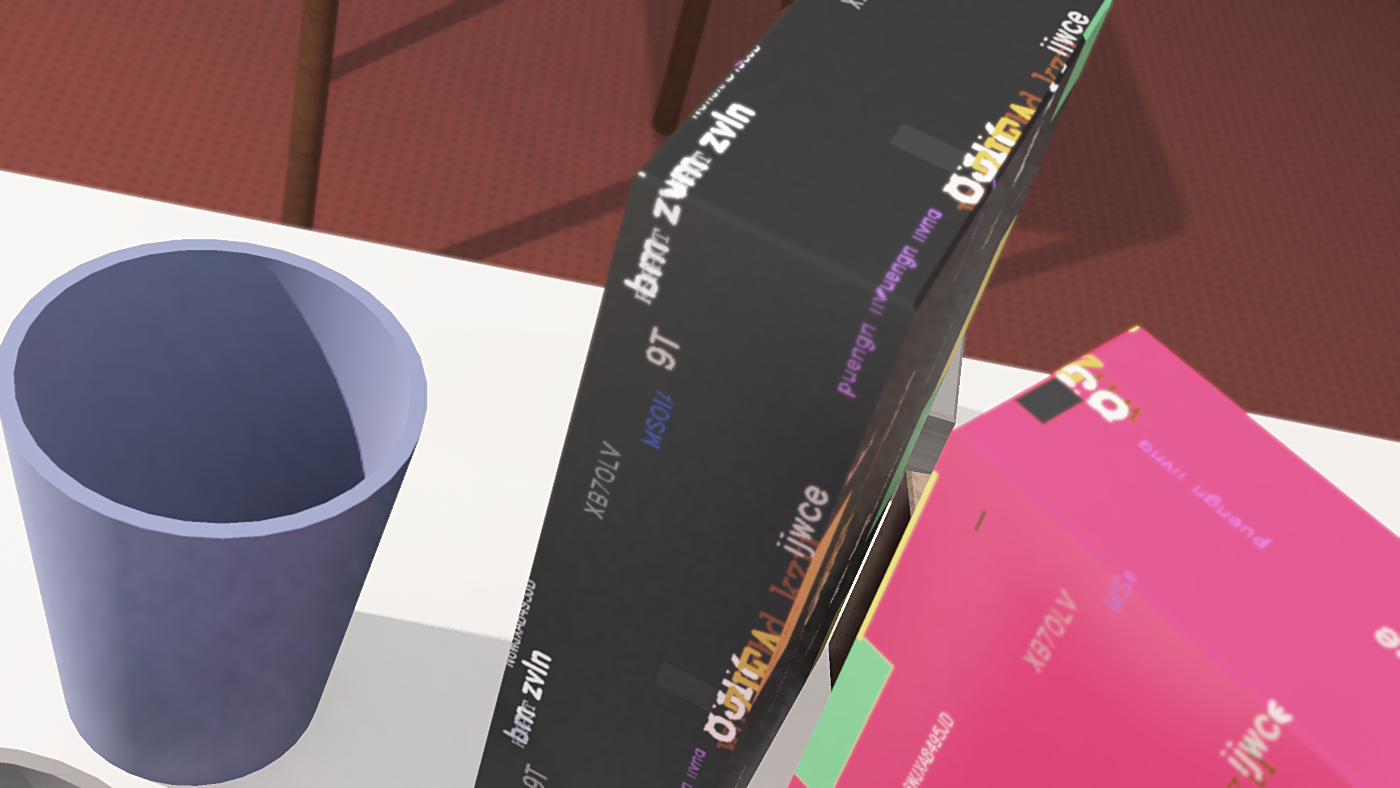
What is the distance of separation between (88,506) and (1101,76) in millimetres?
2227

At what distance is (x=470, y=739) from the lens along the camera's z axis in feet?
1.25

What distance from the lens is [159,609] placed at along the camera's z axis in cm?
31.2

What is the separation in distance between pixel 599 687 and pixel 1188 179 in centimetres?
208.4

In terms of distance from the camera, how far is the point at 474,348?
18.22 inches

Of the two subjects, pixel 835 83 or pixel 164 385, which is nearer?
pixel 835 83

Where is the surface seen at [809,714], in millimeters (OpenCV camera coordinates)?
(23, 69, 407)

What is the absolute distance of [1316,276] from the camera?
2.19 metres

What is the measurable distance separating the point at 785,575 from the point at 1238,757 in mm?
80

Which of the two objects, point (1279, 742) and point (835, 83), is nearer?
point (1279, 742)

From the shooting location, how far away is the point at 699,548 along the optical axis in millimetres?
274

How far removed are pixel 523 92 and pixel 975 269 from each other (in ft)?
6.02

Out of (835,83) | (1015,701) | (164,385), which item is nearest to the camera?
(1015,701)

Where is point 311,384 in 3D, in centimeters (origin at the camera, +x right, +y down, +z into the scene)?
(-7.3, -0.2, 35.6)

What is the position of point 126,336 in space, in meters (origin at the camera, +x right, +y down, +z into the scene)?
(-0.104, -0.010, 0.344)

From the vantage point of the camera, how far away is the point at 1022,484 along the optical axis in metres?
0.21

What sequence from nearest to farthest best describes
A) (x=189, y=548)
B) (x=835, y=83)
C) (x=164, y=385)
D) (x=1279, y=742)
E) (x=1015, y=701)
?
(x=1279, y=742)
(x=1015, y=701)
(x=835, y=83)
(x=189, y=548)
(x=164, y=385)

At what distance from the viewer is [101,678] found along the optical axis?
0.34m

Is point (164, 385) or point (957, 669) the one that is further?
point (164, 385)

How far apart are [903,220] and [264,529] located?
0.12 m

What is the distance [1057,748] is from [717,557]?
6.5cm

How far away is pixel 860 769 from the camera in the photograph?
0.26m

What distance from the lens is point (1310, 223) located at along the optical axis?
7.439ft
